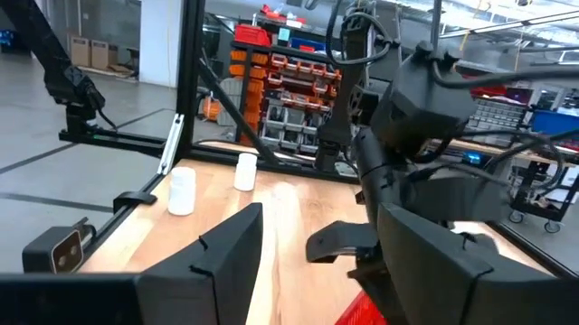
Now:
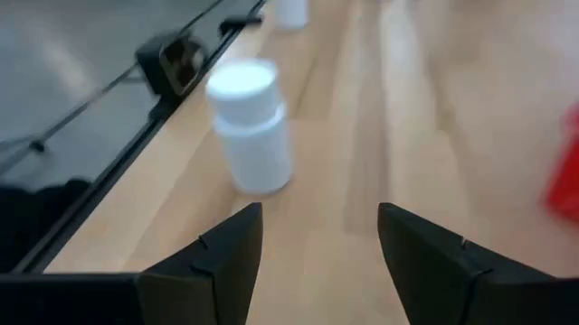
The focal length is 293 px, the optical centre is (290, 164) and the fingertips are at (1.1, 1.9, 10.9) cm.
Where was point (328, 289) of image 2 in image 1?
out of view
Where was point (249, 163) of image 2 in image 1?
out of view
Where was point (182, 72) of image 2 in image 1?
[69, 260]
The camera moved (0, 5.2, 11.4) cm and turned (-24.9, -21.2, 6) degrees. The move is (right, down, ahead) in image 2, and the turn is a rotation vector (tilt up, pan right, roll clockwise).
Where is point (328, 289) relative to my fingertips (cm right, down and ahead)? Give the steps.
Match in image 1: out of view, so can't triangulate
Depth by eye: about 13.7 cm
Right of the camera = (x - centre x) * depth / focal length = (328 - 290) * 13.7 / 293 = 1.8 cm
Down from the camera = (y - centre y) * depth / focal length = (289 - 164) * 13.7 / 293 = 5.8 cm
Offset = (right, down, depth) - fingertips = (1.8, 5.8, 13.7) - (1.1, 1.9, 10.9) = (0.7, 3.9, 2.8) cm
Is that point where the fingertips would close? no
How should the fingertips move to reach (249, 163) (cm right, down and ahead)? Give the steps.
Match in image 1: out of view, so can't triangulate
Depth by eye: about 16.6 cm
Right of the camera = (x - centre x) * depth / focal length = (249 - 290) * 16.6 / 293 = -2.3 cm
Down from the camera = (y - centre y) * depth / focal length = (163 - 164) * 16.6 / 293 = -0.1 cm
Offset = (right, down, depth) - fingertips = (-2.3, -0.1, 16.6) - (1.1, 1.9, 10.9) = (-3.4, -2.0, 5.7) cm
Is that point where the fingertips would close? no
